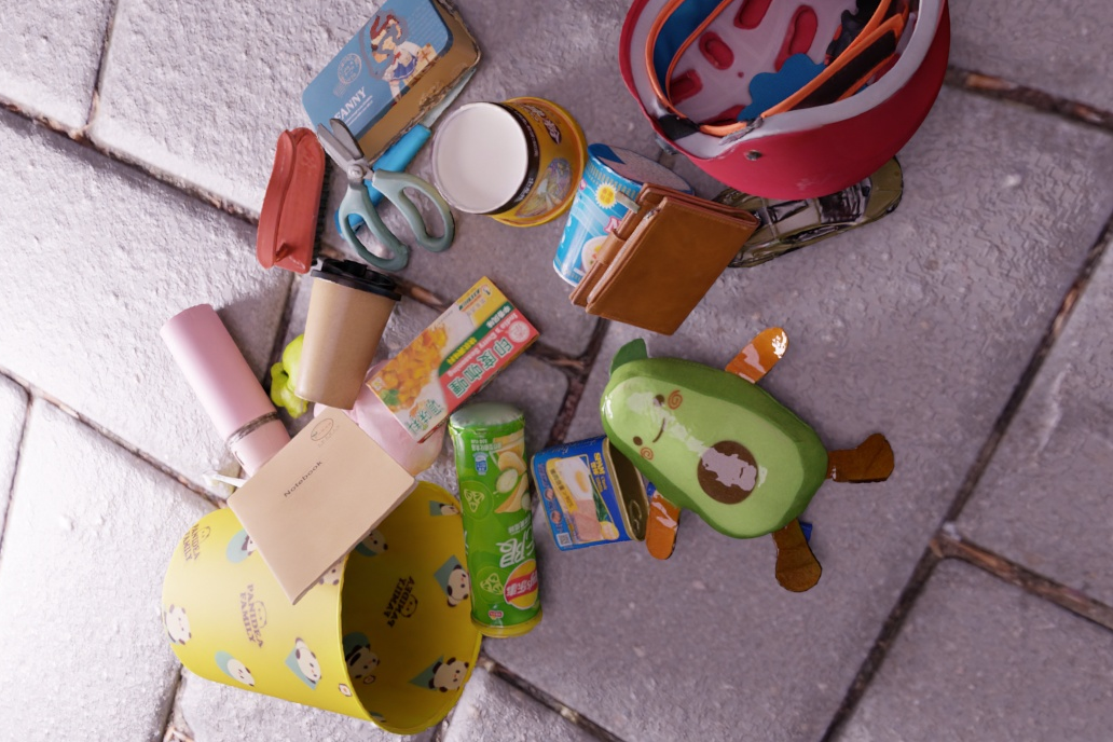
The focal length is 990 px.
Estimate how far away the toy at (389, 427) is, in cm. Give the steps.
Edge pixels: (363, 385), (436, 458)
Physical size across the view ≈ 10.5 cm
Size in pixels = √((436 − 363)² + (458 − 385)²) = 103 px
Distance = focal length × physical size / size in pixels = 990 × 10.5 / 103 = 100.9 cm
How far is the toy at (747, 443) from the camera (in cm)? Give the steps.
Edge pixels: (612, 443), (889, 443)
Physical size across the view ≈ 23.6 cm
Size in pixels = 889 − 612 = 277 px
Distance = focal length × physical size / size in pixels = 990 × 23.6 / 277 = 84.3 cm
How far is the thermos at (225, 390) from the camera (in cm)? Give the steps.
Edge pixels: (180, 312), (269, 459)
Physical size across the view ≈ 19.0 cm
Size in pixels = √((269 − 180)² + (459 − 312)²) = 172 px
Distance = focal length × physical size / size in pixels = 990 × 19.0 / 172 = 109.4 cm
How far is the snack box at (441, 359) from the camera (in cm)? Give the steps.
Edge pixels: (392, 415), (513, 305)
Physical size across the view ≈ 15.7 cm
Size in pixels = √((513 − 392)² + (415 − 305)²) = 164 px
Distance = focal length × physical size / size in pixels = 990 × 15.7 / 164 = 94.8 cm
